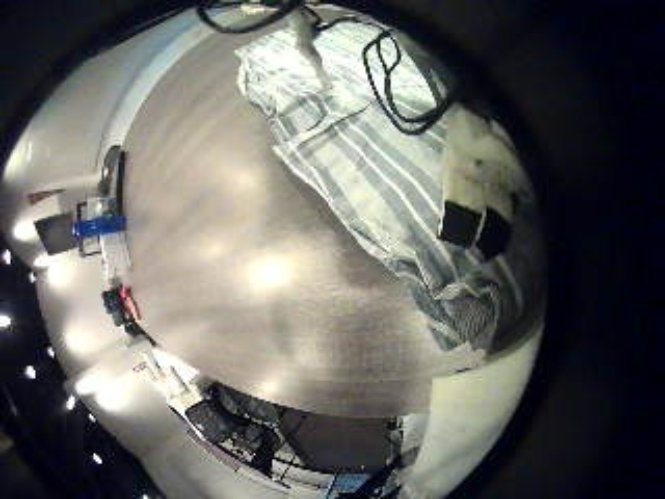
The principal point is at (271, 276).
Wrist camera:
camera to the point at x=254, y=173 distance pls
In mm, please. around 167 millimetres
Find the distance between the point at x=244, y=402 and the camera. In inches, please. around 41.4 inches
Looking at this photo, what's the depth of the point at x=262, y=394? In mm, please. around 281 millimetres
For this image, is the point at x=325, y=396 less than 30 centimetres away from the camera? yes
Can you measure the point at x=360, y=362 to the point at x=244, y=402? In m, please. around 1.328 metres
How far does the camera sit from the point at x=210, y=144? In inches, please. around 7.3 inches
